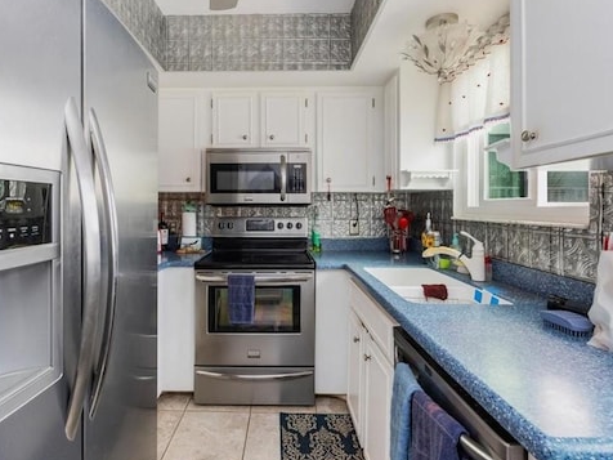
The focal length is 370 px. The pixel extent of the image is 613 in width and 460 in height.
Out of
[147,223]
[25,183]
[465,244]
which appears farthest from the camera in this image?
[465,244]

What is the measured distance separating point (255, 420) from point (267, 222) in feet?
4.41

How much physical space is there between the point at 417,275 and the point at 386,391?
2.89 feet

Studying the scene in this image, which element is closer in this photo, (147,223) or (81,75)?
(81,75)

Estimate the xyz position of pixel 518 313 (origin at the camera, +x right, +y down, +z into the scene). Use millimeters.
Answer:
(671, 266, 1280)

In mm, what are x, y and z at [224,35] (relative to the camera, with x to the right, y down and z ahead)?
(-557, -1311, 2435)

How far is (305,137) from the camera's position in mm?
2750

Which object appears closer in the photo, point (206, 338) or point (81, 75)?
point (81, 75)

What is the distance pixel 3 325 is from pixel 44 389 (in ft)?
0.47

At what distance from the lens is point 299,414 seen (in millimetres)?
2309

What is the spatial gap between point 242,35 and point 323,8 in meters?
0.56

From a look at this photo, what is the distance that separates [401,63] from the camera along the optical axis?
2.34 m

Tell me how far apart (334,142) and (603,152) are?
2.06 meters

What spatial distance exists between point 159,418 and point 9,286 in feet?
6.27

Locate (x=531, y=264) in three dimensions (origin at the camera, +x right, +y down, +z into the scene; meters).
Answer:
(0.92, 0.14, 1.65)

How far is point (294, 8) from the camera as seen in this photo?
2398 millimetres

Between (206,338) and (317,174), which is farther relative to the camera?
(317,174)

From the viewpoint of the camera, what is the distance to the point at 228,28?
2432mm

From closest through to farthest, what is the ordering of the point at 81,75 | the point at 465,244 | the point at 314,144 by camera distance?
the point at 81,75 < the point at 465,244 < the point at 314,144

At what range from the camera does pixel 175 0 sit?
2250 mm

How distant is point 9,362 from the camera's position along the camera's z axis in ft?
2.10

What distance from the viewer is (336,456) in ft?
6.36

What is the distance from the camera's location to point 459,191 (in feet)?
7.58
